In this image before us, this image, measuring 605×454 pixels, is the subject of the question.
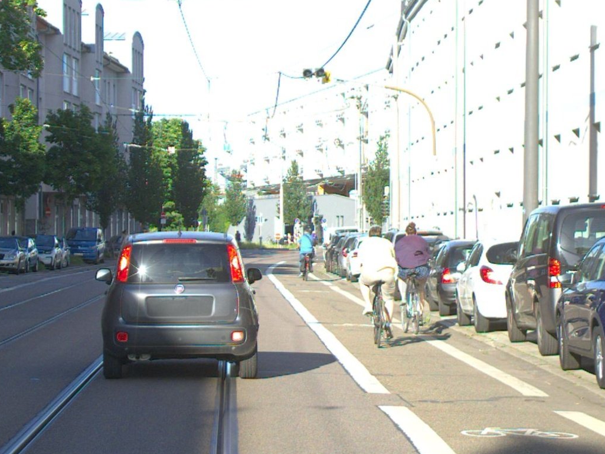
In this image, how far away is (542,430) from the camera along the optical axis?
51.6 ft

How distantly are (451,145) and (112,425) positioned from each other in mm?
62334

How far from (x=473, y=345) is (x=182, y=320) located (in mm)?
8750

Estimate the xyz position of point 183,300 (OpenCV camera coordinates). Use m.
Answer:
(-1.18, 0.72, 19.92)

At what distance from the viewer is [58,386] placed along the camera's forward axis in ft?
63.8

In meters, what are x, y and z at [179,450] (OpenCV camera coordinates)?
(-0.84, 1.51, 13.75)

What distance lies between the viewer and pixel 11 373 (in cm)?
2093

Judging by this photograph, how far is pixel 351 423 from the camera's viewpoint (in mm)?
15940

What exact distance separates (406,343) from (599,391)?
24.9 feet

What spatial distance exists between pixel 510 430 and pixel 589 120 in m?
29.5

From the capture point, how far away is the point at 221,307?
66.3 ft

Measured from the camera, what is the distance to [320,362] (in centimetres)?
2339

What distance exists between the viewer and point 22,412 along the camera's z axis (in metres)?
16.6

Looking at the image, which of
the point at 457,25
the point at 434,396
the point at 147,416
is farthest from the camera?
the point at 457,25

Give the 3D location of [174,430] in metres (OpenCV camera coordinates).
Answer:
(-0.97, 1.53, 15.25)

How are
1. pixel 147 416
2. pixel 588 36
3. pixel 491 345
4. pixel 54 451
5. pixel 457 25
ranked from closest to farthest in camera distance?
pixel 54 451, pixel 147 416, pixel 491 345, pixel 588 36, pixel 457 25

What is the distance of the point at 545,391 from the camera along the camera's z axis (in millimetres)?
19975

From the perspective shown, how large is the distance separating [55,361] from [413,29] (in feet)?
157

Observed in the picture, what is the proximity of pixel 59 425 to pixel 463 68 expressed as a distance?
184 ft

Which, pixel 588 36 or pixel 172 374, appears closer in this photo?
pixel 172 374

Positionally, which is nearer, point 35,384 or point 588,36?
point 35,384

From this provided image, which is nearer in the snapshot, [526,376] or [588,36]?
[526,376]

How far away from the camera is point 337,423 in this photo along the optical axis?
15923mm
